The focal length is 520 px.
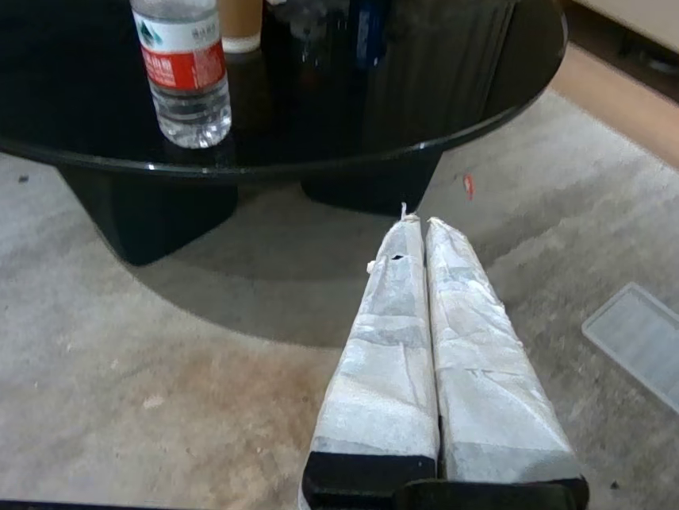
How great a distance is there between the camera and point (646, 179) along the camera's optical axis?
3.913 feet

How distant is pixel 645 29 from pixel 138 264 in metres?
1.592

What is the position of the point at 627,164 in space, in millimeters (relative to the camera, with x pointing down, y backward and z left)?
(-223, -1227, -712)

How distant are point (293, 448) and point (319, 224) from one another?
0.446 meters

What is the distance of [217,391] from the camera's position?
78.3 cm

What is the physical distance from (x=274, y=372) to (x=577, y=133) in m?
1.013

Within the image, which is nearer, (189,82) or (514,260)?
(189,82)

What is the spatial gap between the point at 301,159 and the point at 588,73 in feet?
4.604

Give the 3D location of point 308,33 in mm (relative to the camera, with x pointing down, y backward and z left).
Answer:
(-276, -648, 38)

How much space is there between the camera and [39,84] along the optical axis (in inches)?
21.05

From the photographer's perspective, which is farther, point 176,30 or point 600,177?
point 600,177

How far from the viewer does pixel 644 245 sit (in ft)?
3.412

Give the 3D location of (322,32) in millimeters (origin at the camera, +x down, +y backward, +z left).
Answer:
(-278, -651, 21)

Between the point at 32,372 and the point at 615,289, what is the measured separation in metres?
1.007

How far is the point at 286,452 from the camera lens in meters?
0.724

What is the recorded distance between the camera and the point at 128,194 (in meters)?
0.788

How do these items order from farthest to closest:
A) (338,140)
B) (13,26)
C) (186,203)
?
(186,203) → (13,26) → (338,140)

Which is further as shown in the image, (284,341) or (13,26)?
(284,341)

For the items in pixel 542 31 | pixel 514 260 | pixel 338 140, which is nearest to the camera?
pixel 338 140

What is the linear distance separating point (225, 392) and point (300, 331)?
153mm

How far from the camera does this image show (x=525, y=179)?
1.161m

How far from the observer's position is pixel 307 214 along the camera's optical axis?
104.2 centimetres

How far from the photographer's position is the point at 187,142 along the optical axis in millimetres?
470
